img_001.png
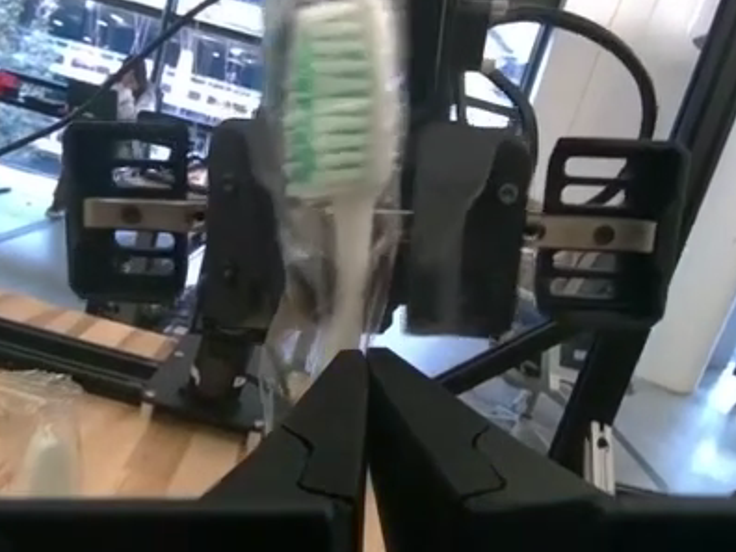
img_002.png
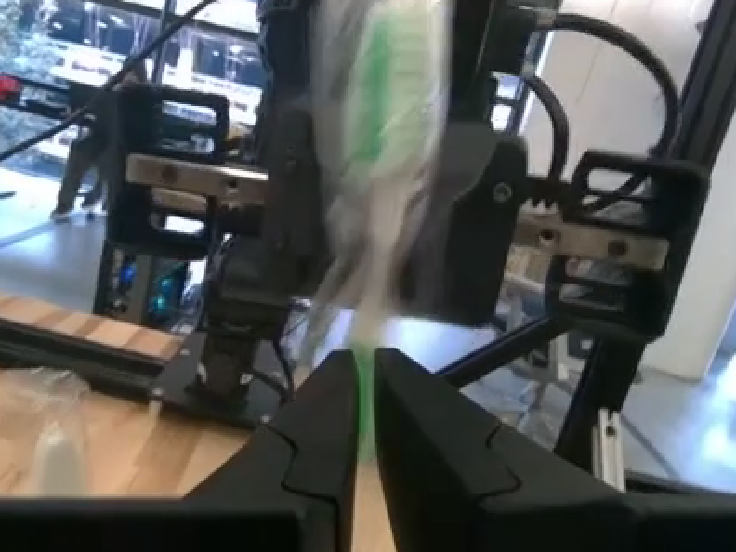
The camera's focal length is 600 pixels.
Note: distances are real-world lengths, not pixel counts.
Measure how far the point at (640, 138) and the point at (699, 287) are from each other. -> 1.00 m
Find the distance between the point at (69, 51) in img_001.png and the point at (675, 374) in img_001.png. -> 4.59 m
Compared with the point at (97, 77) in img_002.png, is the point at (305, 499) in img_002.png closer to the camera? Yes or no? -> yes
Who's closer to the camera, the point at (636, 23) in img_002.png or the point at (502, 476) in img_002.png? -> the point at (502, 476) in img_002.png
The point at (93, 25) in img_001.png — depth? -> 3.97 m
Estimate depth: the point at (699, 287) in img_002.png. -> 3.94 m
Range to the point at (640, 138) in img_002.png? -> 3.95 m
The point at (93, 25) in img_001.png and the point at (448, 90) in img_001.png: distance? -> 4.56 m
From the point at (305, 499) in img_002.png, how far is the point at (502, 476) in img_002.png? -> 0.02 m
